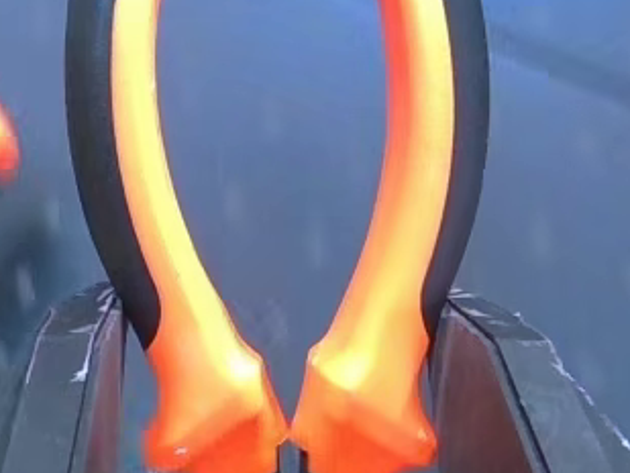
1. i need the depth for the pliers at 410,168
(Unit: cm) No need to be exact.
13
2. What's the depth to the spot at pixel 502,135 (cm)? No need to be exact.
21
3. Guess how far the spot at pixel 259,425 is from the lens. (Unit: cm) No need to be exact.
12
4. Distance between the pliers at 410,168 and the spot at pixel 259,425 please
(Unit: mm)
45
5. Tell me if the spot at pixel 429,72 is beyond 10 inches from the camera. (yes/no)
No.
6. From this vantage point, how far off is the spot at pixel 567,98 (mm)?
208
